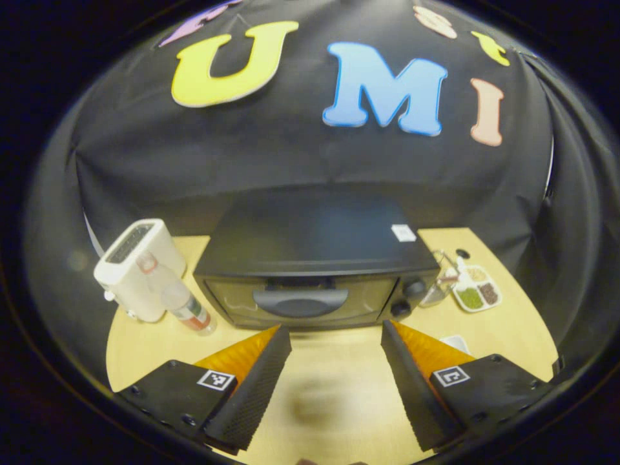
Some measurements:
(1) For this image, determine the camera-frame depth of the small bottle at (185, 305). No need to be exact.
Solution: around 10 in
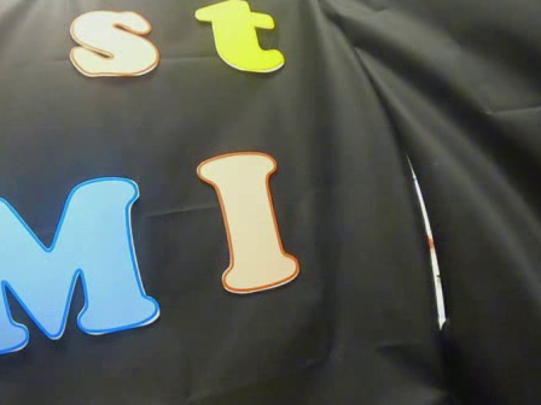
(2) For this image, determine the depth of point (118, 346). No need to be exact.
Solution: around 22 in
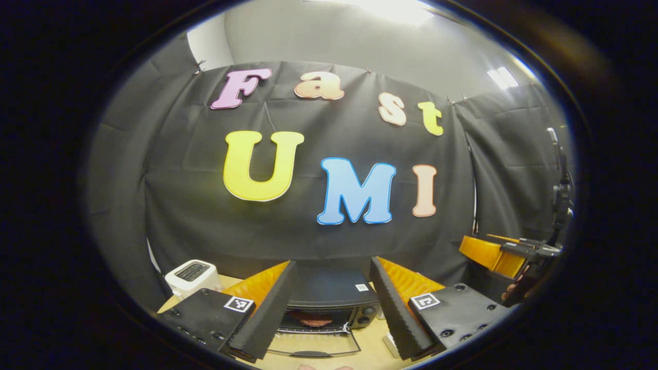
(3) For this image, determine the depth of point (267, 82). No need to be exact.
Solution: around 26 in
